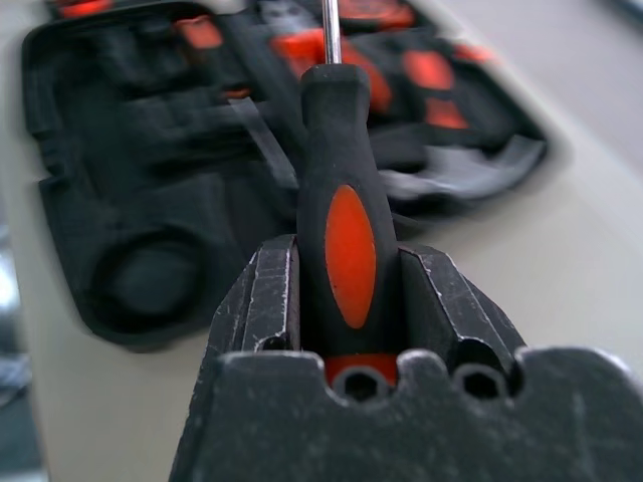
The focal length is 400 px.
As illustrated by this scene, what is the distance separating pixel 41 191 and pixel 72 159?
1.20 inches

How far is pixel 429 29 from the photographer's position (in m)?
0.309

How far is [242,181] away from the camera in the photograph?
22.8 cm

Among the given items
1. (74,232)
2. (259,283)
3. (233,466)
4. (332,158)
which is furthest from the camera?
(74,232)

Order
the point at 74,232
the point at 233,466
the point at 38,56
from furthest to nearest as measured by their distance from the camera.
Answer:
the point at 38,56 → the point at 74,232 → the point at 233,466

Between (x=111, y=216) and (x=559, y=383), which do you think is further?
(x=111, y=216)

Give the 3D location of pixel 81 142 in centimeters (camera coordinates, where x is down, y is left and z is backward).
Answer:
(-5.9, 14.5, -24.2)

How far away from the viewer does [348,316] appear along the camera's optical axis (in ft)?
0.252

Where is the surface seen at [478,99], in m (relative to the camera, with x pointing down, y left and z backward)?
(-0.094, -0.109, -0.273)

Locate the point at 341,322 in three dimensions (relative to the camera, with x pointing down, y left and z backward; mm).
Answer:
(16, -4, -77)

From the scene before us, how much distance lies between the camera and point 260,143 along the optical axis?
0.240 m

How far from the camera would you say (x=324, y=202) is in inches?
3.35

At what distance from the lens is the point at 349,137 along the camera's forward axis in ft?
0.307

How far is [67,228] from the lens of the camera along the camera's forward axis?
0.192 metres

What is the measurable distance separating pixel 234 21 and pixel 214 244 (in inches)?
7.54

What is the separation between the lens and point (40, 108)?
0.749 feet

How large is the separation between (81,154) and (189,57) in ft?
0.323

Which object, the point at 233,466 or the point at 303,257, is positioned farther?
the point at 303,257

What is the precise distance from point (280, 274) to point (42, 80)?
264 millimetres

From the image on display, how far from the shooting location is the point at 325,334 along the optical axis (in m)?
0.077

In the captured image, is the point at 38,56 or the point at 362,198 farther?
the point at 38,56

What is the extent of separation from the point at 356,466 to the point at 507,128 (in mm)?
268

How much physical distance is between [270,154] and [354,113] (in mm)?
145
